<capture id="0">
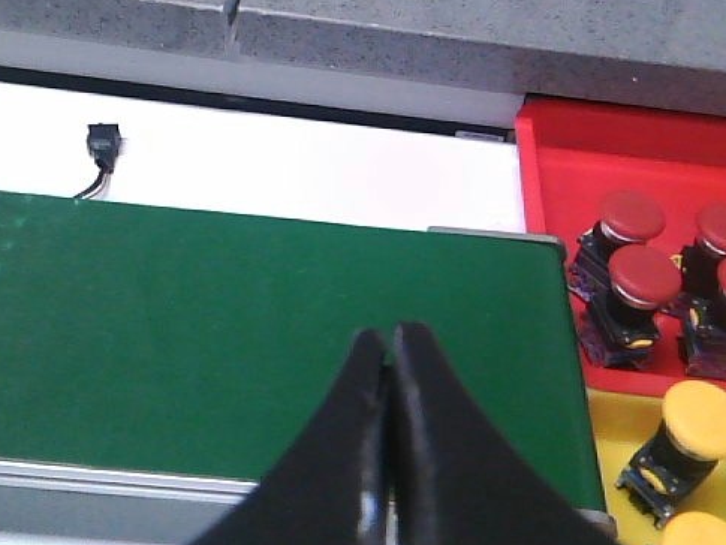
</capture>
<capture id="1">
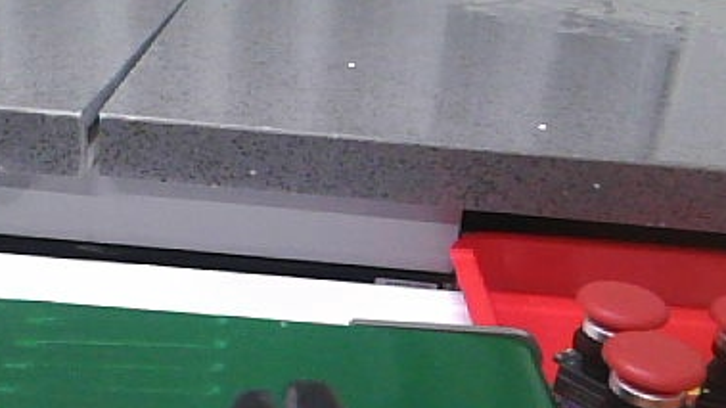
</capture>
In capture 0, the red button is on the right.
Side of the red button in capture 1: right.
